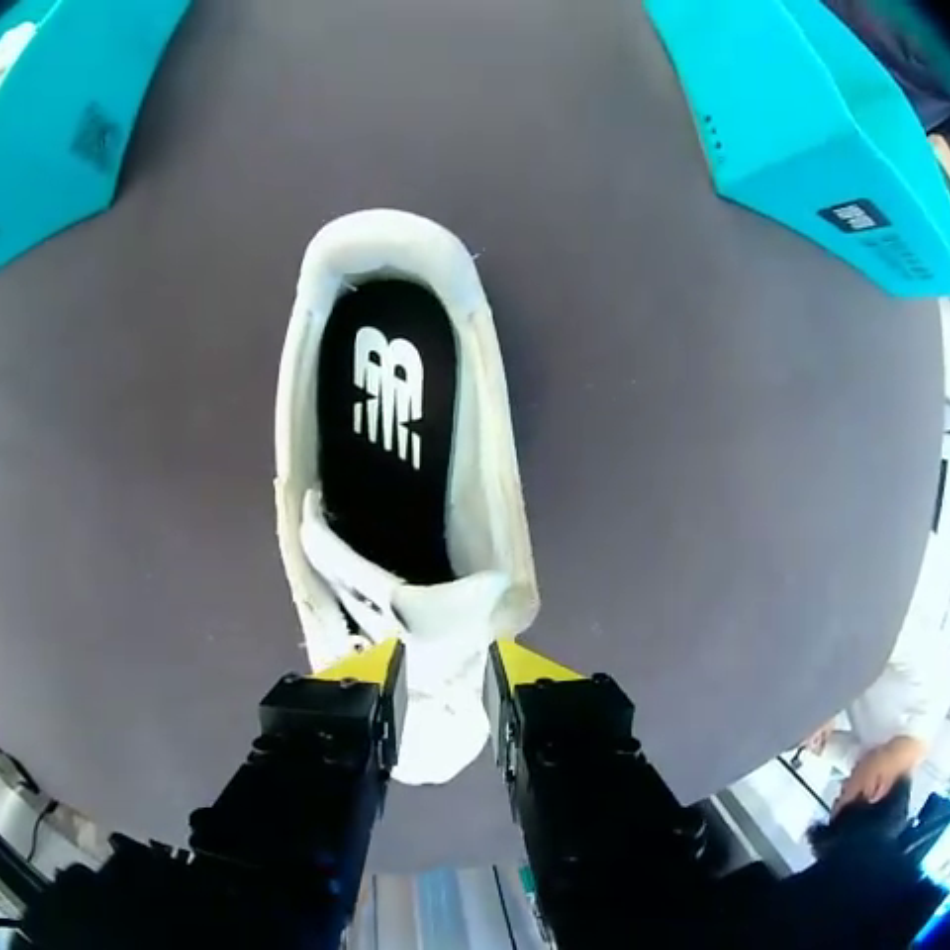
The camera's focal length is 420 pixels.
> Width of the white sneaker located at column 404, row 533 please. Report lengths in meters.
About 0.083 m
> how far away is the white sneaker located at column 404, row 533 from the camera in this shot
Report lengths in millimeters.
About 186 mm
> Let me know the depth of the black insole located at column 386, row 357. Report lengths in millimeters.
About 165 mm
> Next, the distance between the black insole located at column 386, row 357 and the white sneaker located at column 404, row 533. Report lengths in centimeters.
About 7.7 cm
